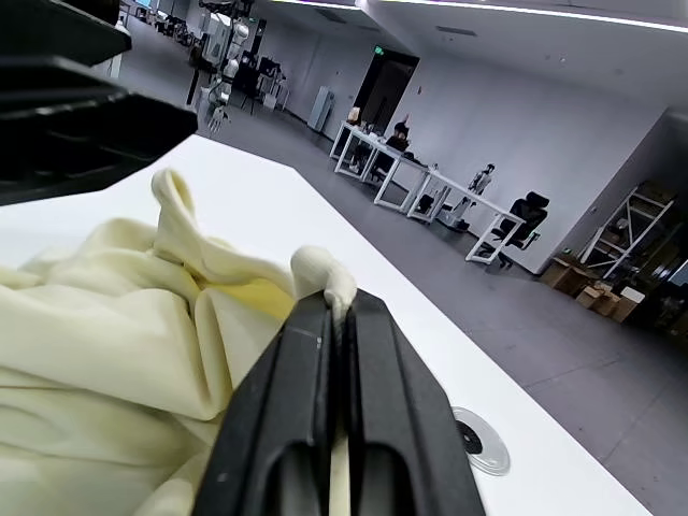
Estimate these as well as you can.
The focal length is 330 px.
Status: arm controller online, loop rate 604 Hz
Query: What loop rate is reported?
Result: The reported loop rate is 604 Hz.
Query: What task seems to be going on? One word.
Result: Folding
Query: Which has the larger distance to the camera, the spot at pixel (235, 335) or the spot at (317, 272)? Answer in a sentence.
Result: I'd go with the spot at pixel (235, 335).
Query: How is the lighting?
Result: Bright, even indoor lighting
Query: Give me the depth of the spot at pixel (42, 27). Answer in a sentence.
Result: It's 12 cm away.
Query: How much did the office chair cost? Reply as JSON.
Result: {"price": null, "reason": "can't tell from the photo"}
